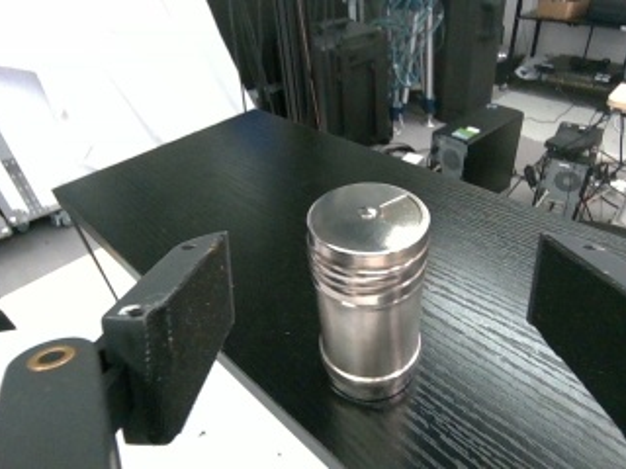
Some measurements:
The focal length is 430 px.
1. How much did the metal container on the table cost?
The photo doesn't show what the container cost, so I can't tell.
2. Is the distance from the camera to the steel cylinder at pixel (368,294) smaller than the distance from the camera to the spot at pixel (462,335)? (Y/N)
Y
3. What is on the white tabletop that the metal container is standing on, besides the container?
The tabletop under the metal container is black, not white, and nothing else is standing on it.
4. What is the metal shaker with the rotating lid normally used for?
Sprinkling seasoning or spices
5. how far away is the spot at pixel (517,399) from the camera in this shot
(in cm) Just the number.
16.5
